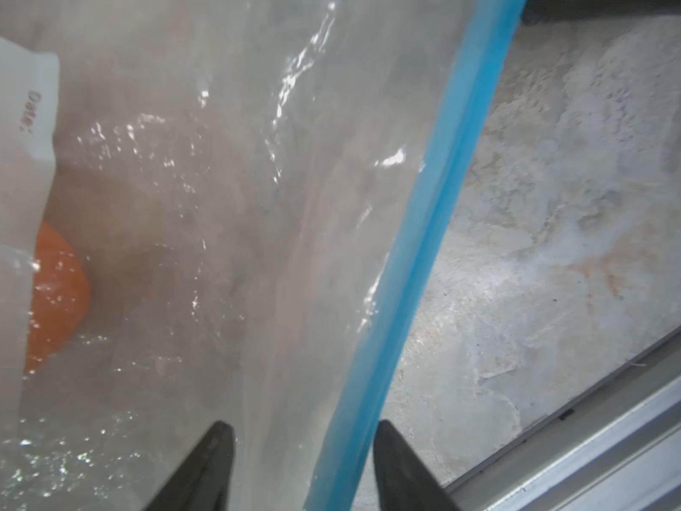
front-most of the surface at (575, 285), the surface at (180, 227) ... The surface at (180, 227).
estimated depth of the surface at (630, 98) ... 5.9 inches.
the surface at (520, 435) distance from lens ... 5.8 inches.
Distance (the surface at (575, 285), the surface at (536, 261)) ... 0.8 inches.
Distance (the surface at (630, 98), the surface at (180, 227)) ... 8.4 inches.
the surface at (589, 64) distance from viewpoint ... 5.8 inches.
